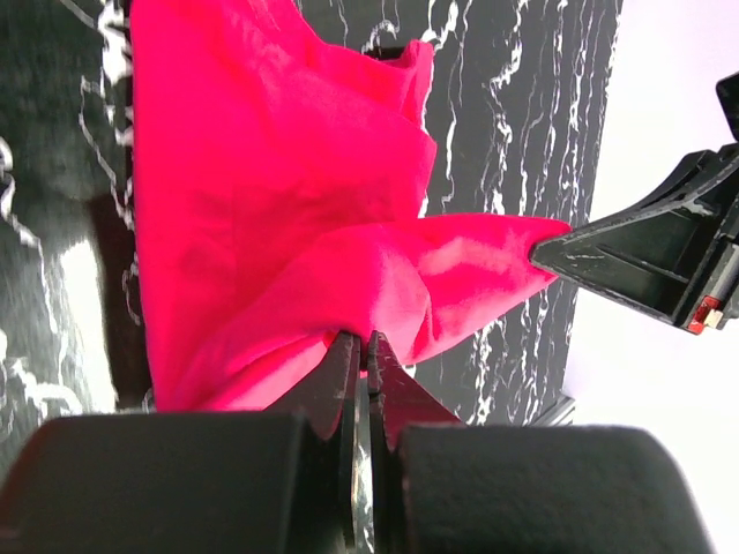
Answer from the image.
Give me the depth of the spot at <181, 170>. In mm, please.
It's roughly 243mm from the lens.
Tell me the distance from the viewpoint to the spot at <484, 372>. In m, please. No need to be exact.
Maybe 0.55m.
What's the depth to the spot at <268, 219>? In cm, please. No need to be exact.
28cm from the camera.
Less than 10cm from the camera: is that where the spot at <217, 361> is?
No
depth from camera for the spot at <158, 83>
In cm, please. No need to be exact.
The spot at <158, 83> sits about 22cm away.
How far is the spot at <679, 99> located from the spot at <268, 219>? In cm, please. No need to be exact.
Somewhere around 62cm.
